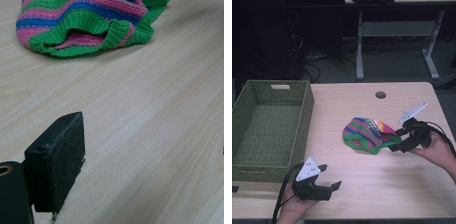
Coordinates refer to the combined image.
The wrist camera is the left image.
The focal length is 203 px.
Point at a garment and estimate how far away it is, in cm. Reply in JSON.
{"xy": [83, 23], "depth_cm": 22.3}
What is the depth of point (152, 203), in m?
0.135
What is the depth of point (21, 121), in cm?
16.5
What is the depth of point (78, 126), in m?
0.087
